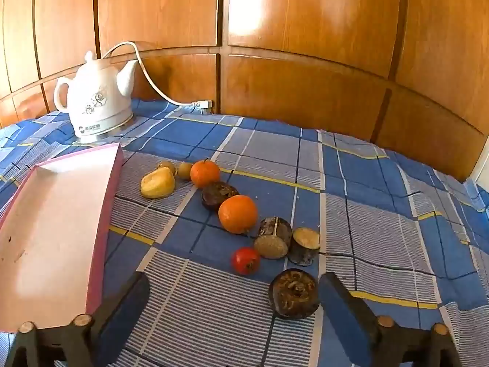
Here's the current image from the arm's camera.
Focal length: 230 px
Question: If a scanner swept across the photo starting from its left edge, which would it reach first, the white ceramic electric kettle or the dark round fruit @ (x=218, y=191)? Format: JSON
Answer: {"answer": "the white ceramic electric kettle"}

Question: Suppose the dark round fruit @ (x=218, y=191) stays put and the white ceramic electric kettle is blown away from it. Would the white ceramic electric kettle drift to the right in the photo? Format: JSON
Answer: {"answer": "no"}

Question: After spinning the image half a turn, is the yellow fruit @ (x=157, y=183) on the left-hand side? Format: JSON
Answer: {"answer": "no"}

